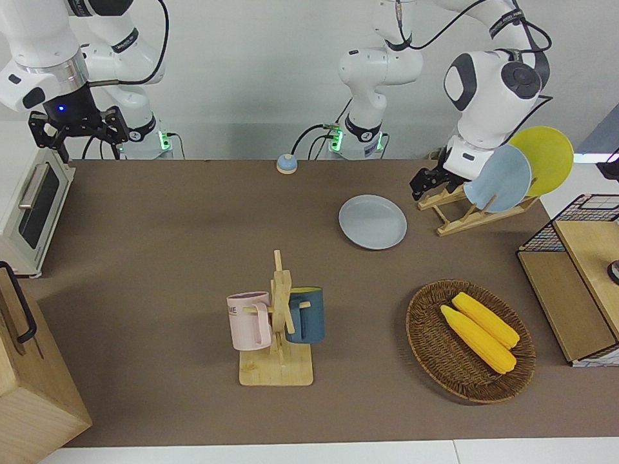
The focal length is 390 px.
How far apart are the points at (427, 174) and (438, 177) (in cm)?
3.0
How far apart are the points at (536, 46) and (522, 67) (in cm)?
14.2
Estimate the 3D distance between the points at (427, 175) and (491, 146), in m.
0.138
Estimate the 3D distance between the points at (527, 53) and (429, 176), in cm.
27.4
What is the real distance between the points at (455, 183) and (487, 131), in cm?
23.1
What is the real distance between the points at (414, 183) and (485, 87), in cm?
25.5
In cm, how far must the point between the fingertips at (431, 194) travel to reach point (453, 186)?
5.0
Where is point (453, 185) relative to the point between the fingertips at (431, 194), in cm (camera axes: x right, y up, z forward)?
4.4, 1.8, -1.8
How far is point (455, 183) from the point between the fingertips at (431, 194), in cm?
5.7
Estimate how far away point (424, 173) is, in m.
0.854
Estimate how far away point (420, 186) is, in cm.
87.2
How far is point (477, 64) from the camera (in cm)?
70.9
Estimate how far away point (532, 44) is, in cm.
74.4
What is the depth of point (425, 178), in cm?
85.1
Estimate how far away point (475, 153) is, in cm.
75.2
